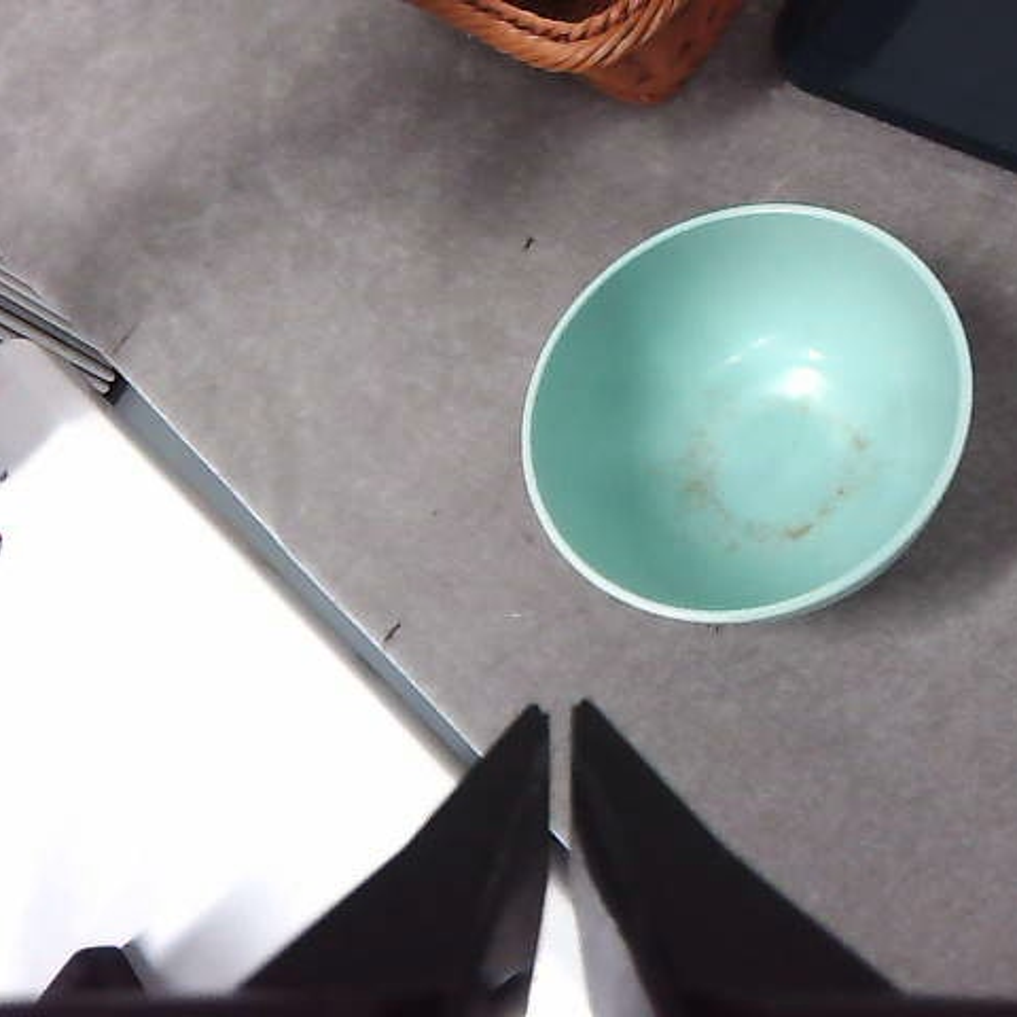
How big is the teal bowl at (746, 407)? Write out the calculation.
True span ≈ 12.2 cm
Edges: (586, 578), (911, 253)
Span in the image = √((911 - 586)² + (578 - 253)²) = 460 px
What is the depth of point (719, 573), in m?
0.284
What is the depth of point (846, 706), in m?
0.270
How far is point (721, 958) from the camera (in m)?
0.069
